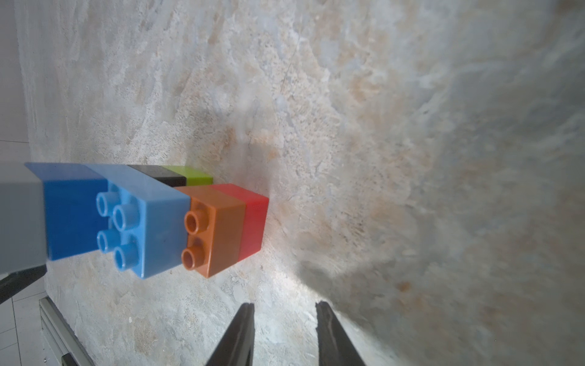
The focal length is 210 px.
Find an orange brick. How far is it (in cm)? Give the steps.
Pixel: (214, 219)
Endpoints: (187, 232), (243, 227)
Span in pixels = √((243 − 187)² + (232 − 227)²) = 56 px
Actual span ≈ 2.6 cm
Distance from the camera = focal length × actual span / span in pixels = 210 × 2.6 / 56 = 9.8 cm
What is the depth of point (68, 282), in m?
0.377
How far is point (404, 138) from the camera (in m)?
0.083
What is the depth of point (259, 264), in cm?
13.0
